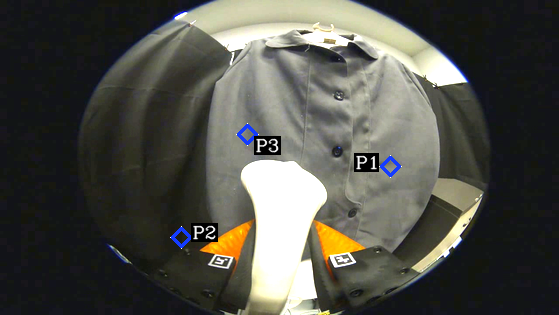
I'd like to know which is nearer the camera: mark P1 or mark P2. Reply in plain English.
It looks like mark P1 is nearer.
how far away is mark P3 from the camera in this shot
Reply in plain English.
That's 213 mm.
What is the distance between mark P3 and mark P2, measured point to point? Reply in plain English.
My estimate is 854 mm.
